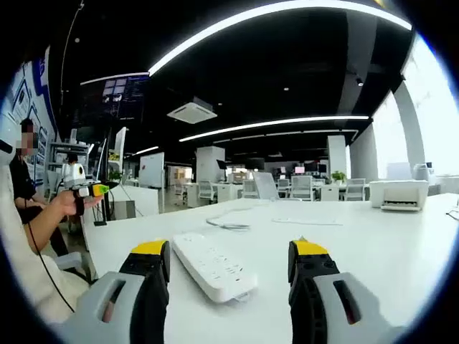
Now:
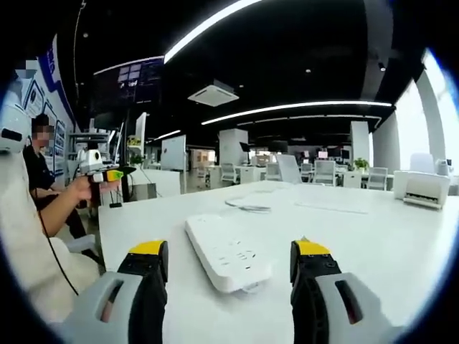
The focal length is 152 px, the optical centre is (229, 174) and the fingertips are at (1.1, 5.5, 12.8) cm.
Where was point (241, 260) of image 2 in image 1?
[230, 274]
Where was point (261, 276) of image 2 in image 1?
[250, 286]
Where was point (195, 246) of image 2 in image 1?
[185, 263]
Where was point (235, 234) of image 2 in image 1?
[221, 251]
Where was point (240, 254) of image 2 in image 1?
[229, 268]
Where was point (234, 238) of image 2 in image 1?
[220, 255]
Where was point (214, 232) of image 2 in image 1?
[201, 250]
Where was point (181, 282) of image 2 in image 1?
[175, 295]
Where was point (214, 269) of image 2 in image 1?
[207, 282]
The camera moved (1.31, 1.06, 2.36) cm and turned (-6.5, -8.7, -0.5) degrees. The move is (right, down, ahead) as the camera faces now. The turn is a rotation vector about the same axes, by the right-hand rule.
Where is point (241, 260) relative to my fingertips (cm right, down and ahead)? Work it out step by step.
In image 1: (230, 274)
Lens distortion: too large to triangulate
Depth ≈ 15.5 cm
Right of the camera ≈ 1.4 cm
Down from the camera ≈ 10.0 cm
Offset = (right, down, depth) - fingertips = (1.4, 10.0, 15.5) - (1.1, 5.5, 12.8) = (0.3, 4.5, 2.7) cm
Between the fingers? no
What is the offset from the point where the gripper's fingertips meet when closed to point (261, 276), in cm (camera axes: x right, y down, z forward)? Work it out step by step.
In image 1: (250, 286)
Lens distortion: too large to triangulate
Depth ≈ 14.1 cm
Right of the camera ≈ 3.7 cm
Down from the camera ≈ 11.6 cm
Offset = (right, down, depth) - fingertips = (3.7, 11.6, 14.1) - (1.1, 5.5, 12.8) = (2.6, 6.1, 1.3) cm
Between the fingers? no
